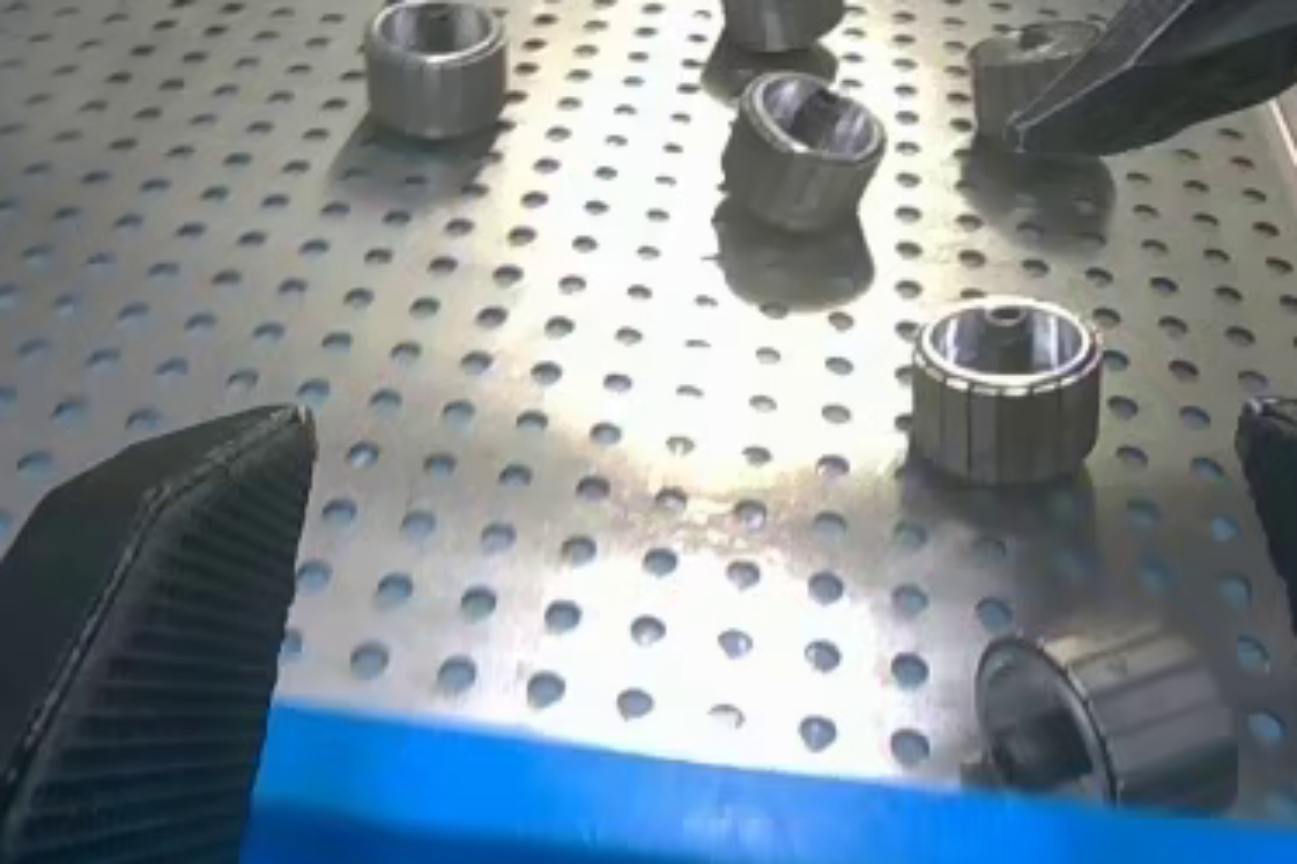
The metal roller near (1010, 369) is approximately 4 cm in width.
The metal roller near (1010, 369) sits 27 cm from the camera.
